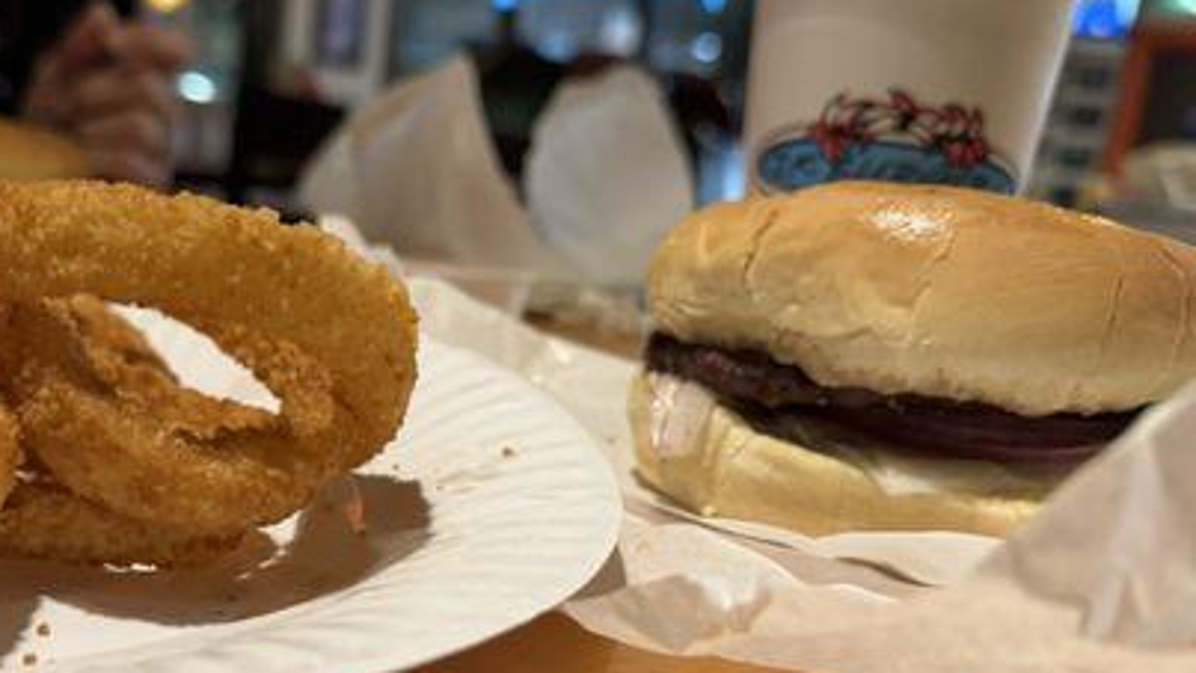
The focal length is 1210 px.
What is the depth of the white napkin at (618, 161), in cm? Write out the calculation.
Edges: (610, 64), (610, 285)
Actual size: about 10.3 cm
Size in pixels = 285 - 64 = 221 px
Depth = focal length * actual size / size in pixels = 1210 * 10.3 / 221 = 56.4 cm
